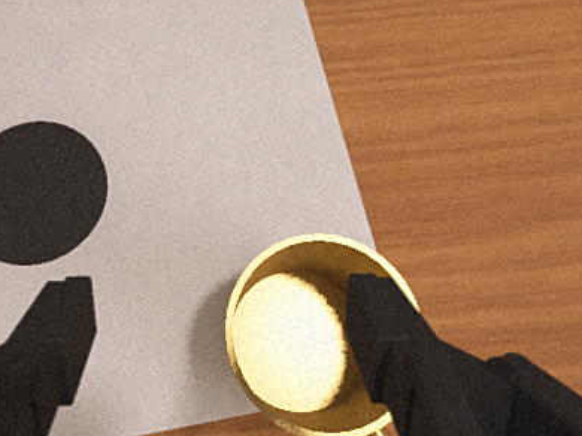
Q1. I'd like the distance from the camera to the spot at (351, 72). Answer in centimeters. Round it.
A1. 39 centimeters or so.

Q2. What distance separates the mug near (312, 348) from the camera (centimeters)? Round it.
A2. 33 centimeters, roughly.

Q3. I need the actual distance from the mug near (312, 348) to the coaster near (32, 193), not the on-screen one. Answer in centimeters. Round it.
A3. That's roughly 20 centimeters.

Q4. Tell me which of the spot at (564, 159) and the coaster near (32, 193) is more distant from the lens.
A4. The farther one is the spot at (564, 159).

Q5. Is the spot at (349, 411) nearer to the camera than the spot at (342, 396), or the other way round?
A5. I'd say the spot at (349, 411).

